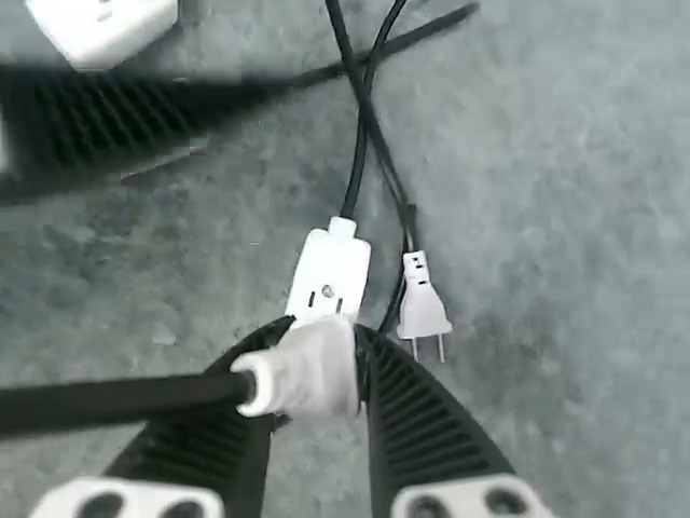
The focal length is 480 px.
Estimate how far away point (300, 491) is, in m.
0.219
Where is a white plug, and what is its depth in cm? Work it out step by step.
Position in the image: (329, 281)
Edge pixels: (297, 267), (366, 283)
Span in the image = √((366 − 297)² + (283 − 267)²) = 71 px
Actual span ≈ 3.0 cm
Distance = focal length × actual span / span in the image = 480 × 3.0 / 71 = 20.3 cm
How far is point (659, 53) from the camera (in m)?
0.261
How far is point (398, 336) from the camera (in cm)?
22.7
